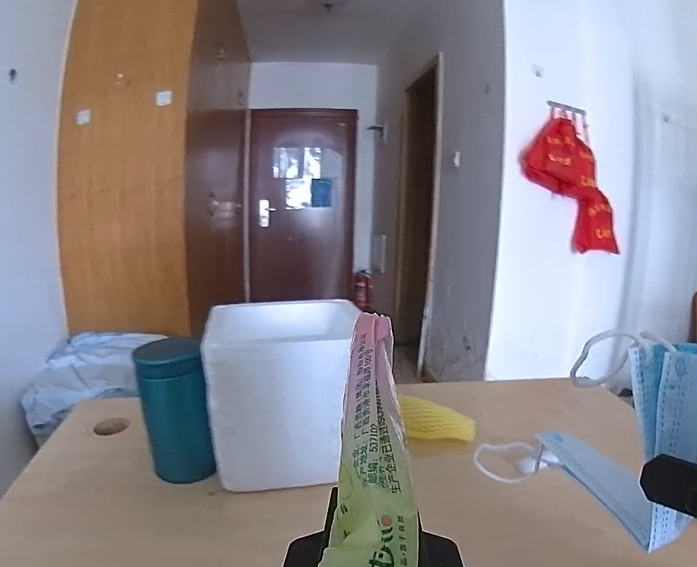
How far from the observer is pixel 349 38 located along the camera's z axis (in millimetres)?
3320

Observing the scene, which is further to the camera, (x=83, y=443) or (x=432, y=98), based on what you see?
(x=432, y=98)

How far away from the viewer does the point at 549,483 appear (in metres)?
0.409

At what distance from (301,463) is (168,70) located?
5.564ft

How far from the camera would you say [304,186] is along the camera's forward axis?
4117mm

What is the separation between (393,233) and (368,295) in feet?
3.178

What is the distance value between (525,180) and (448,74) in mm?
936

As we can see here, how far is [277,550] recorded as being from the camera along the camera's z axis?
1.046ft

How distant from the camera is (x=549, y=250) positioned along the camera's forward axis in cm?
176.5

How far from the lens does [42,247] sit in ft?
4.694

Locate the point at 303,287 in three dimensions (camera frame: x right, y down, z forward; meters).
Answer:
(-0.430, 0.030, 4.262)

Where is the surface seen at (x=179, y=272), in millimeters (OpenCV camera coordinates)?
(-675, -67, 1678)

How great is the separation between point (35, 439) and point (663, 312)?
2.954m

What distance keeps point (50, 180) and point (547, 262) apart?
2110 mm

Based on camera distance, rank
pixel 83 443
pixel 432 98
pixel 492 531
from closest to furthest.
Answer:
pixel 492 531 < pixel 83 443 < pixel 432 98

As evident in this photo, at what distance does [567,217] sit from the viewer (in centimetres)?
175.1

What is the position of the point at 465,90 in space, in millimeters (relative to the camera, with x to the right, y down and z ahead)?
(560, -1005, 2030)

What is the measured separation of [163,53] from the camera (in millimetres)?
1512

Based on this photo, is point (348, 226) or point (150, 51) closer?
point (150, 51)

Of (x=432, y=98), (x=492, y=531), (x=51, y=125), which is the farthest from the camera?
(x=432, y=98)

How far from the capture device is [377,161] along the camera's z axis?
3955 millimetres

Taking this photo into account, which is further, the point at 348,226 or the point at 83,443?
the point at 348,226

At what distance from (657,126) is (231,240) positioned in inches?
107.79
